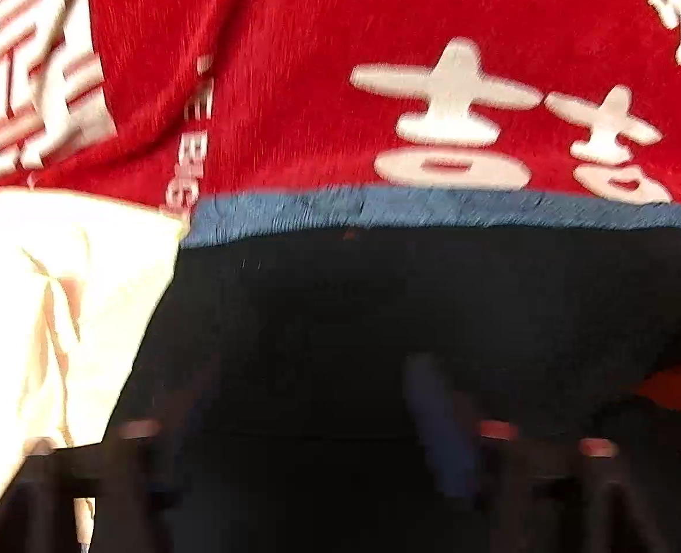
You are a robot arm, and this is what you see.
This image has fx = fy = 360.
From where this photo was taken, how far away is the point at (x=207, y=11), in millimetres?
It's roughly 243 mm from the lens.
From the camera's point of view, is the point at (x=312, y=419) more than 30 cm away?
no
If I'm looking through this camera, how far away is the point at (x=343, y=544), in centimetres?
12.4 cm, roughly.
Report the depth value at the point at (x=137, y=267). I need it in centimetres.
25.7 cm.
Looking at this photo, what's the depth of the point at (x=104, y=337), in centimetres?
21.5 cm.
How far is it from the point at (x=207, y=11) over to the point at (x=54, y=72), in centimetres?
They're about 20.9 cm apart.
